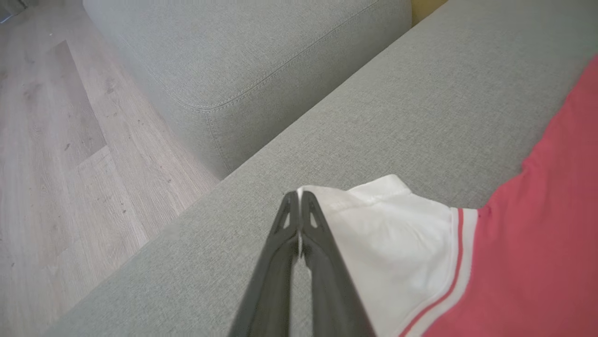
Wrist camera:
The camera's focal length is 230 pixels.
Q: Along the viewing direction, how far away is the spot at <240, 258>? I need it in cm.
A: 19.1
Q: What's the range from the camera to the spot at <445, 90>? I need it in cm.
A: 23.7
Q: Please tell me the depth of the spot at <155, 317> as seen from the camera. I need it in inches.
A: 7.2
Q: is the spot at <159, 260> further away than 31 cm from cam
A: Nope.
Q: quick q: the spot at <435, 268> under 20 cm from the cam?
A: Yep.
